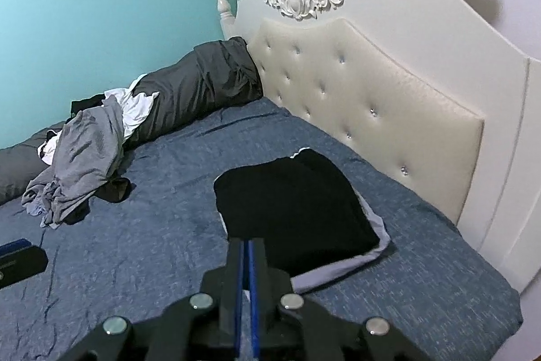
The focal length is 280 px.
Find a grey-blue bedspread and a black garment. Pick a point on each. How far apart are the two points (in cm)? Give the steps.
Grey-blue bedspread: pixel (137, 254), depth: about 59.0 cm
Black garment: pixel (298, 204), depth: about 44.9 cm
Difference in the image plane: about 36.6 cm
Depth difference = 59.0 - 44.9 = 14.1 cm
Straight-line distance = sqrt(difference in the image plane^2 + depth difference^2) = sqrt(36.6^2 + 14.1^2) = 39.2 cm
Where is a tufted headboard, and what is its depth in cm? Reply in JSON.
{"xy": [326, 74], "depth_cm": 62.8}
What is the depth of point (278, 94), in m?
0.96
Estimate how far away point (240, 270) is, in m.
0.09
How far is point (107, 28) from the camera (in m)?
1.05
